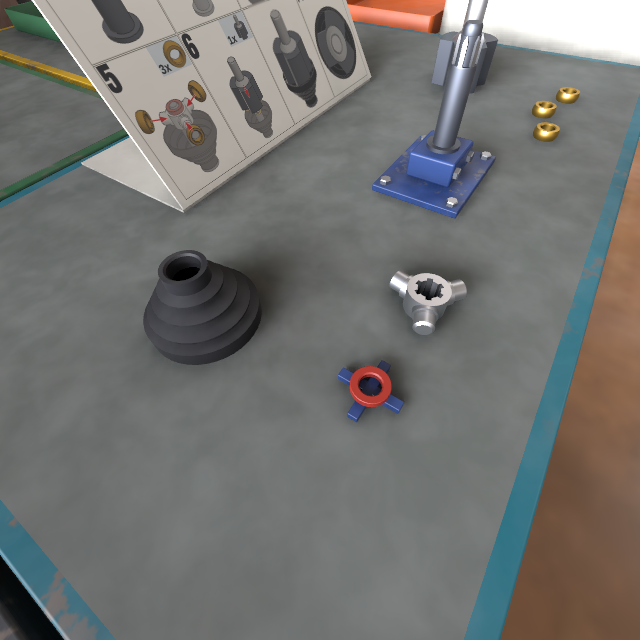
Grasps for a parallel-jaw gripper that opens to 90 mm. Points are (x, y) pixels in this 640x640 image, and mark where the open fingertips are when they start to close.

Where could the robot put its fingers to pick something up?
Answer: [[140, 306], [241, 268]]

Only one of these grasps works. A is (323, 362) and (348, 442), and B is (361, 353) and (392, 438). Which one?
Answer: B

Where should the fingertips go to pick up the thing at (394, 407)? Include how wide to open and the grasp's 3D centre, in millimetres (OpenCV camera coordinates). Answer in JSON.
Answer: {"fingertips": [[321, 379], [420, 403]], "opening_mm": 72, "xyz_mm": [36, 51, 250]}

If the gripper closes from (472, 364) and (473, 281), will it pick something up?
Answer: No

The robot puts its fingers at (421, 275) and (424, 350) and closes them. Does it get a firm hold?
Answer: Yes

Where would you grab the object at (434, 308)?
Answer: [[381, 280], [449, 328]]

